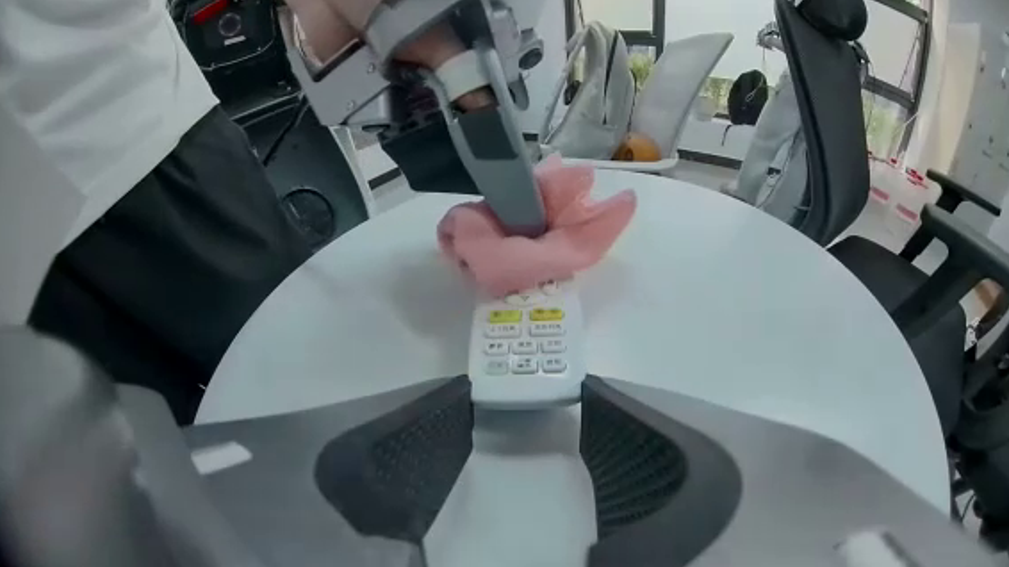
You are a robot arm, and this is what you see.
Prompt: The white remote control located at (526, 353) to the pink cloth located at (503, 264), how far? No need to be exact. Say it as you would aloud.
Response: five centimetres

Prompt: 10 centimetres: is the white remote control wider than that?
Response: nope

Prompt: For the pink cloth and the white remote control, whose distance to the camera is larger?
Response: the pink cloth

